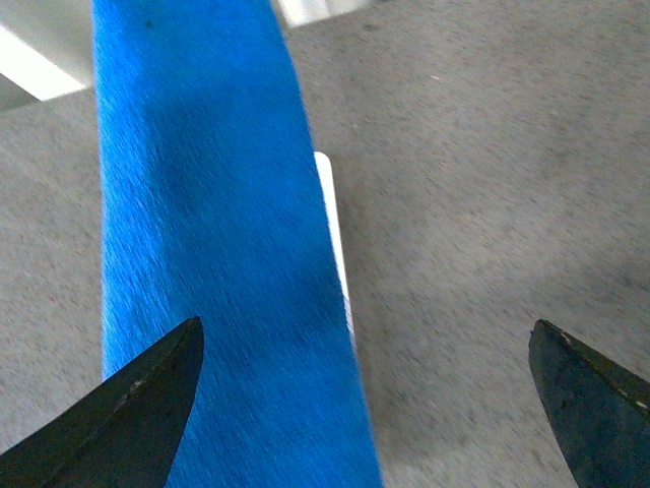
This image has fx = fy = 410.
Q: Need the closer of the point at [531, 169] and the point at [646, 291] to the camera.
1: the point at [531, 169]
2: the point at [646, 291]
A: 2
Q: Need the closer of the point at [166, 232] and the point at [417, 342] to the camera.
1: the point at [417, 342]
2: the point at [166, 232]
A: 2
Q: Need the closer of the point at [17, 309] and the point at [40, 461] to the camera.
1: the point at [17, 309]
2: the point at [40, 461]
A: 2
